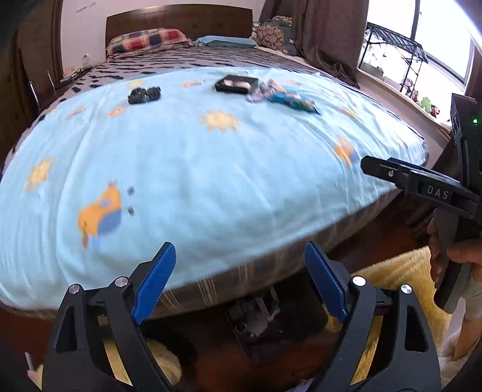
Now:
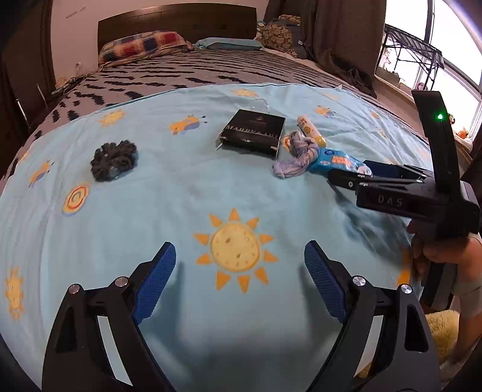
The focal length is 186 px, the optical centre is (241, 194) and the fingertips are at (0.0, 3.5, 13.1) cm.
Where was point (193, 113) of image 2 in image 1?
[197, 79]
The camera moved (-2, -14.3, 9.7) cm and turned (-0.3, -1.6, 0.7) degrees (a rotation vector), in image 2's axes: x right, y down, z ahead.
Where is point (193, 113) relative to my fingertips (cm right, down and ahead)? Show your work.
In image 1: (197, 79)
Lens distortion: too large to triangulate
Estimated depth ≈ 28.5 cm
Right of the camera ≈ -8.0 cm
Down from the camera ≈ -13.6 cm
Offset = (right, down, depth) - fingertips = (-8.0, -13.6, 28.5) - (0.0, 3.5, 13.1) = (-8.0, -17.1, 15.4) cm
Between the fingers? no
